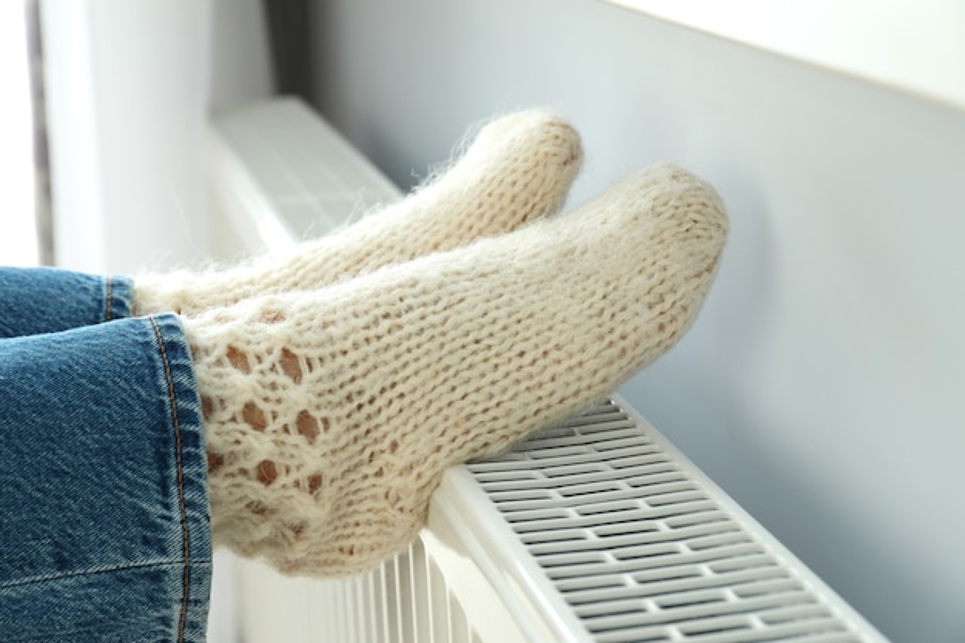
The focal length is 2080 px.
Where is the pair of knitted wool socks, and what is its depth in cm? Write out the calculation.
Position in the image: (432, 338)
Edges: (210, 467), (705, 185)
Apparent span = √((705 - 210)² + (467 - 185)²) = 570 px
Actual span ≈ 25.0 cm
Depth = focal length × actual span / apparent span = 2080 × 25.0 / 570 = 91.2 cm
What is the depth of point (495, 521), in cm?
83.2
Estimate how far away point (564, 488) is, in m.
0.868
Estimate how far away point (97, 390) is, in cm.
85.5
